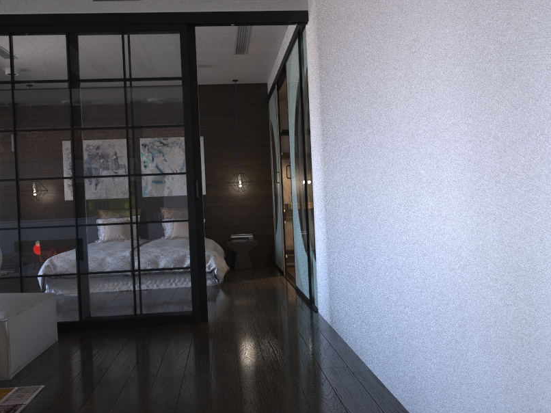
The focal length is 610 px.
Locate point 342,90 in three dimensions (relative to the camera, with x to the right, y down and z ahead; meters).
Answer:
(0.41, -0.70, 3.68)

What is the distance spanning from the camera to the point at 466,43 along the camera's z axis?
1.82 metres

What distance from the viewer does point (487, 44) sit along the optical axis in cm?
168

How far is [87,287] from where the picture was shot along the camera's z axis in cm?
473

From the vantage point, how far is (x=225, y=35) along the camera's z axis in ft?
21.2

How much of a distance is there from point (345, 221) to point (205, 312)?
1657mm

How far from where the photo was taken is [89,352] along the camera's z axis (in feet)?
13.0

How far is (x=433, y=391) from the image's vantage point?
2.26 meters

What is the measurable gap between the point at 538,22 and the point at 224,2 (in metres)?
3.72

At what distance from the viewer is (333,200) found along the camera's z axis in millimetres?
4110

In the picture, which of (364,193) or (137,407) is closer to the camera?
(137,407)

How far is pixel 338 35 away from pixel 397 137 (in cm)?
138

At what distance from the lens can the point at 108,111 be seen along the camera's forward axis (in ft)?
15.6

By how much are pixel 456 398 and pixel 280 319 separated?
282 centimetres

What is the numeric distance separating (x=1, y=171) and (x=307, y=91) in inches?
101

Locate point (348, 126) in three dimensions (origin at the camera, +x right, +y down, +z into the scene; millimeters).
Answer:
(429, -468, 3527)

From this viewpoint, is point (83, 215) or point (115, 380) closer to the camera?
point (115, 380)

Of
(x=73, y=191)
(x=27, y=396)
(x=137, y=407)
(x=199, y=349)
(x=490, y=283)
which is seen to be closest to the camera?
(x=490, y=283)

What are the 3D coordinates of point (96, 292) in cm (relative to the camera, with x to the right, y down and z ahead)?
(-139, 67, 474)

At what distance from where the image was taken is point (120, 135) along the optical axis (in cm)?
475

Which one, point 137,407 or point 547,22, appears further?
point 137,407

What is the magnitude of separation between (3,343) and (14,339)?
3.2 inches

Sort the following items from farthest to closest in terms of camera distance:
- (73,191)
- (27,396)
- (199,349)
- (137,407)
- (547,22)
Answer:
1. (73,191)
2. (199,349)
3. (27,396)
4. (137,407)
5. (547,22)
